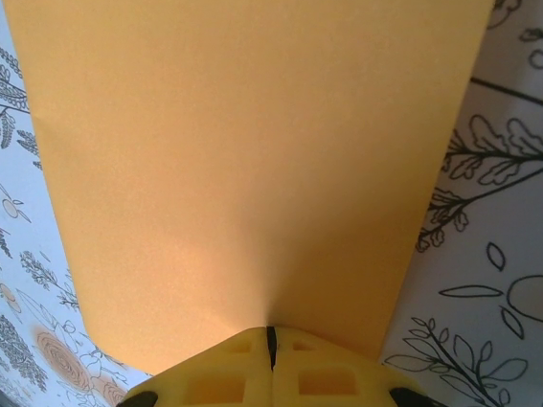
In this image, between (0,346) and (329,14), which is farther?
(0,346)

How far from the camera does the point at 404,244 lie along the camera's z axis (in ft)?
0.212

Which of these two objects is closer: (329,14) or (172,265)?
(329,14)

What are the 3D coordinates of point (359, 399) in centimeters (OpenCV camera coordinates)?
(1.4, 3.2, 6.1)

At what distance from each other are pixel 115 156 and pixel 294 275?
0.051 meters

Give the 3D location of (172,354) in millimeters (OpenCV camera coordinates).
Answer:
(-31, 47, 116)

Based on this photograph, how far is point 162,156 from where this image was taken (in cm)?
8.2

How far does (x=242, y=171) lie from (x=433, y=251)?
3.7 cm

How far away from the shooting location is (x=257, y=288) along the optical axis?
86 mm

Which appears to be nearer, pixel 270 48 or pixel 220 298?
pixel 270 48

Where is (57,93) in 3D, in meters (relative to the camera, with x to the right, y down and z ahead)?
(-0.053, -0.027, 0.091)

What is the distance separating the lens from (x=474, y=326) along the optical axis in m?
0.066

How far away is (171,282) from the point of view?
0.100 meters

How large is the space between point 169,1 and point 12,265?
0.148 metres

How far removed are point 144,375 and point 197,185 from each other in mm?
99

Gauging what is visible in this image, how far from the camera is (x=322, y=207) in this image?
0.069 meters

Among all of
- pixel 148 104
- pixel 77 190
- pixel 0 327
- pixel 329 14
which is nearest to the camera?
pixel 329 14

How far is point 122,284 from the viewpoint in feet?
0.371

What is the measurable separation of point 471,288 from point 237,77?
0.177 ft

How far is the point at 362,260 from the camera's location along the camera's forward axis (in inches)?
2.75

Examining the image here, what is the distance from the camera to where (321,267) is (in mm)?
75

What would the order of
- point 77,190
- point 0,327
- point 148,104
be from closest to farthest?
point 148,104, point 77,190, point 0,327

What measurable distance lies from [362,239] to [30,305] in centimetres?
17.0
